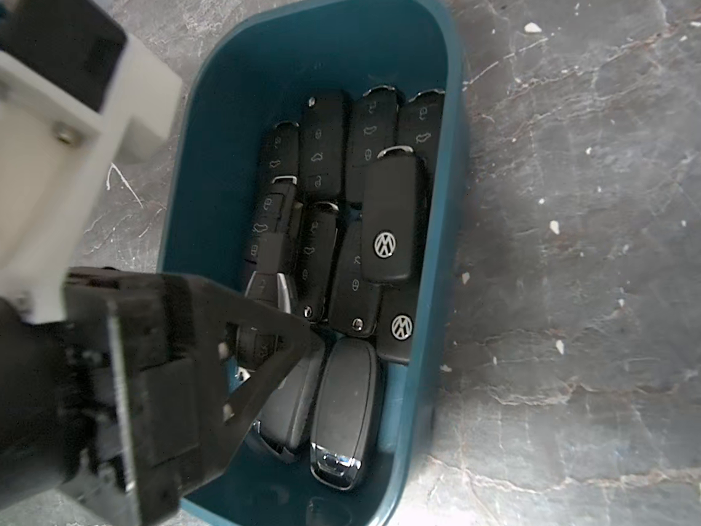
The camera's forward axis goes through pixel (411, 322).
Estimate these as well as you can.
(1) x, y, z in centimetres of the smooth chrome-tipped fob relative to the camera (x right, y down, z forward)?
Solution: (-2.9, 4.7, 23.3)
